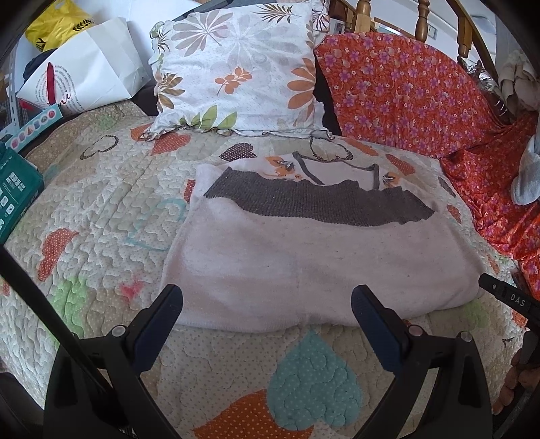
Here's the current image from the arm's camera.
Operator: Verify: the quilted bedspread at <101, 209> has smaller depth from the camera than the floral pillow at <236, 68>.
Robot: Yes.
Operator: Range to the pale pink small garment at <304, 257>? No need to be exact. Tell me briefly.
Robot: About 21 cm from the camera.
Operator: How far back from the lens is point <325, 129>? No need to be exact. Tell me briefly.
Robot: Close to 48 cm.
